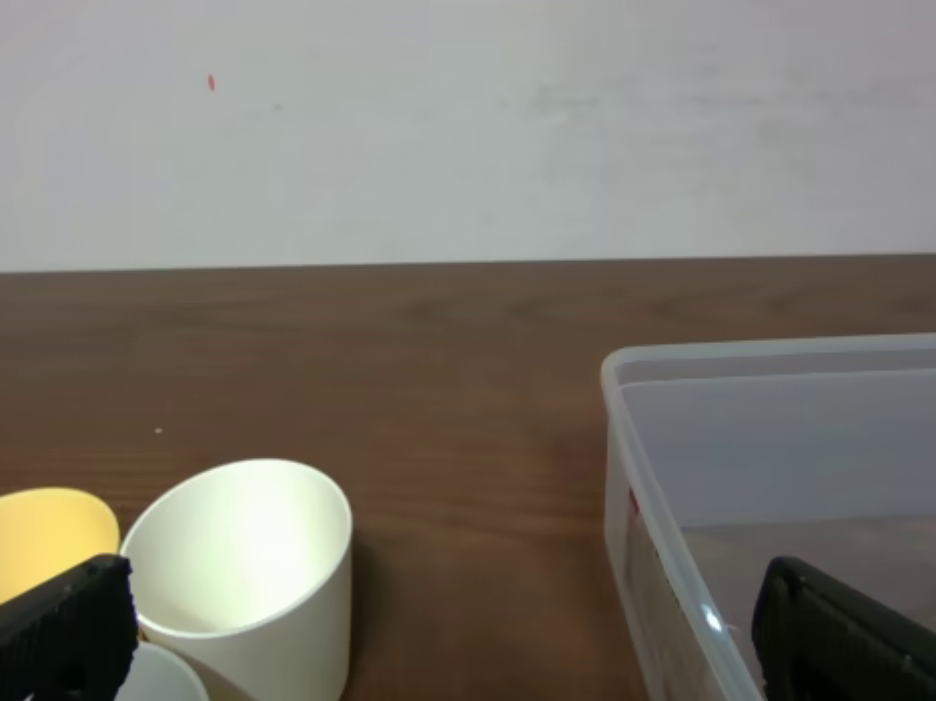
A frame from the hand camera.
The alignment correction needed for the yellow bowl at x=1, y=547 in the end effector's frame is 15.8 centimeters to the left and 9.3 centimeters down.
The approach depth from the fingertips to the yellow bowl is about 11.1 centimeters.
